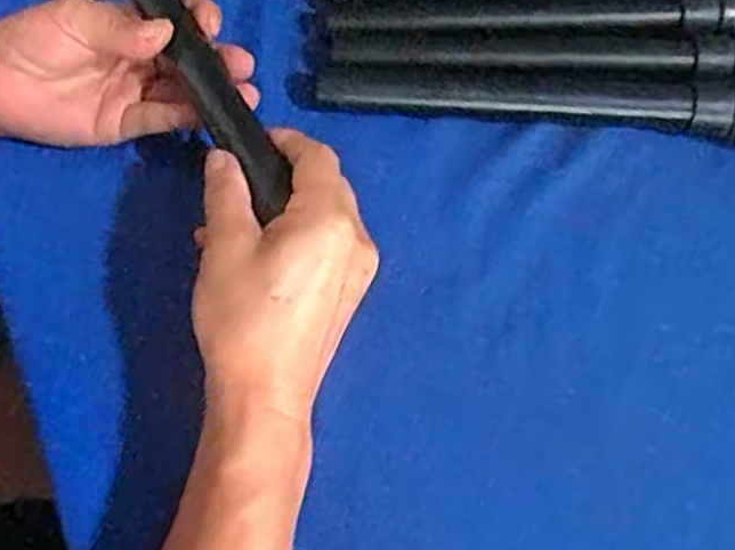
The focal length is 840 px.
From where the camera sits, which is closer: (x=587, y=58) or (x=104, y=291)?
(x=104, y=291)

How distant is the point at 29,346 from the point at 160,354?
7.2cm

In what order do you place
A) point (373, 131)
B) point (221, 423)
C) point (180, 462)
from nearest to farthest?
point (221, 423), point (180, 462), point (373, 131)

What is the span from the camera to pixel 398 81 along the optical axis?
1.609ft

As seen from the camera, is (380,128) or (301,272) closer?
(301,272)

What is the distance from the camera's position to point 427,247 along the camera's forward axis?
0.46 meters

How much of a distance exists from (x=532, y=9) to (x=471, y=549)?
31.8 centimetres

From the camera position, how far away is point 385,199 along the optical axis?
1.539ft

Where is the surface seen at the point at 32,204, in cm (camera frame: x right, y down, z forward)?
(-19.3, -4.0, 46.7)

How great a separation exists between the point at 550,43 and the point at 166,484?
1.101 ft

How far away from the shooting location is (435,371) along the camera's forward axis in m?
0.43

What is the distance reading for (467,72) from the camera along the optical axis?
0.50 m

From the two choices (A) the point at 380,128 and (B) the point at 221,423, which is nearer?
(B) the point at 221,423

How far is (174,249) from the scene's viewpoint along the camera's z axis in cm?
45.9

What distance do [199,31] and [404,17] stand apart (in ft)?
0.46

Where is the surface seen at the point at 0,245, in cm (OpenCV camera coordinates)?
(-20.9, -1.7, 46.1)

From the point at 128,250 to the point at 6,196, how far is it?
0.08m

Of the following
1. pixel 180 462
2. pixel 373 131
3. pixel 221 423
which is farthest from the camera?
pixel 373 131

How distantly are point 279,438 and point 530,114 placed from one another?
252 mm

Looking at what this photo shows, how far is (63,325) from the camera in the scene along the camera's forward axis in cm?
44.9

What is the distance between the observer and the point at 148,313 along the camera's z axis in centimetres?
45.3

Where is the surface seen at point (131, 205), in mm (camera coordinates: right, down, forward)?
(-134, -39, 465)

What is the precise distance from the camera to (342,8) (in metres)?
0.52
